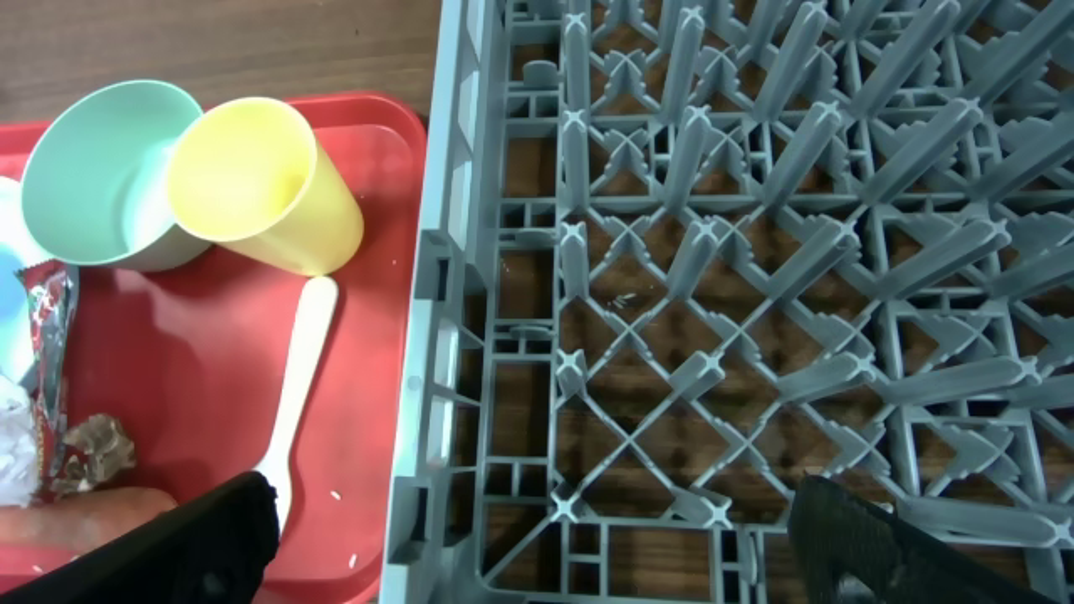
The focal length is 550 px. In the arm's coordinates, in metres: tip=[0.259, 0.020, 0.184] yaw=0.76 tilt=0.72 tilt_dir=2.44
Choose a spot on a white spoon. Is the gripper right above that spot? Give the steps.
White spoon: pixel (319, 299)
Where the gripper would land: (566, 476)
Offset right in the picture ≈ -0.144 m
Offset up in the picture ≈ 0.095 m
Picture right, in the arm's axes = (cos(yaw), sin(yaw)) = (cos(0.76), sin(0.76)) = (0.725, 0.689)
Picture up, in the arm's axes = (-sin(yaw), cos(yaw)) = (-0.689, 0.725)
Move = offset right × picture right + offset up × picture up = -0.144 × (0.725, 0.689) + 0.095 × (-0.689, 0.725) = (-0.170, -0.030) m
New position = tip + move = (0.259, 0.020) + (-0.170, -0.030) = (0.089, -0.010) m
Length of the move = √((-0.170)² + (-0.030)²) = 0.173 m
Lined up (within 0.02 m)? 0.173 ≥ 0.02, so no
